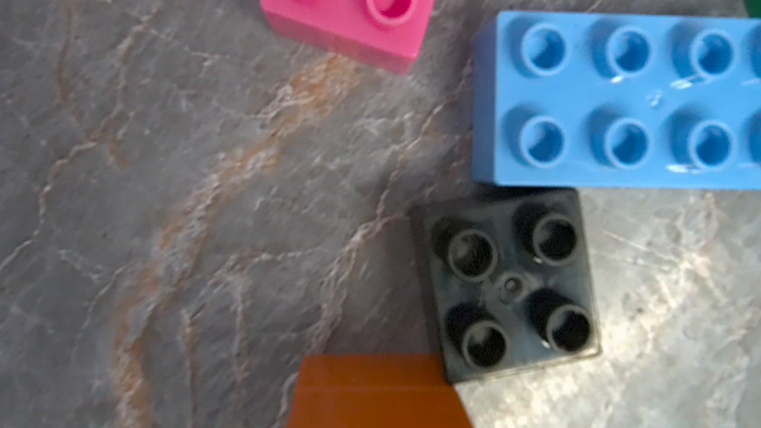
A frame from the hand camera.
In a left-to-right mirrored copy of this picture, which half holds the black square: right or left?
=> Left
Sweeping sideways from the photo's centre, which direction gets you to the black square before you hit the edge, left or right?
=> Right
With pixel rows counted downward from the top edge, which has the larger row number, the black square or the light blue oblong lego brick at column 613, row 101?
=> The black square
